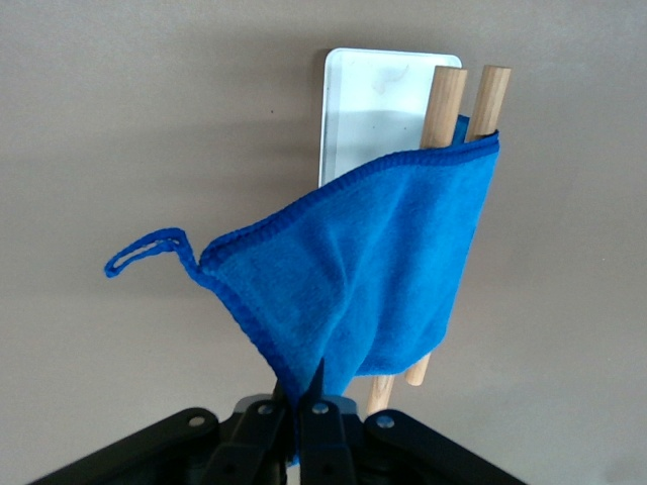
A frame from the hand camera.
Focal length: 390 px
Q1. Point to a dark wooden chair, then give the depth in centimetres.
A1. Not visible.

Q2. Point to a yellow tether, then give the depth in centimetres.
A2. No yellow tether in view.

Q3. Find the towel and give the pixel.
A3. (374, 272)

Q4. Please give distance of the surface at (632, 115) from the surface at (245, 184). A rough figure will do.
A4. 36cm.

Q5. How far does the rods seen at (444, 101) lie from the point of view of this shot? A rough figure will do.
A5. 18cm.

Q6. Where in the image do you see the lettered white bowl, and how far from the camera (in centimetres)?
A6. Can't see any lettered white bowl.

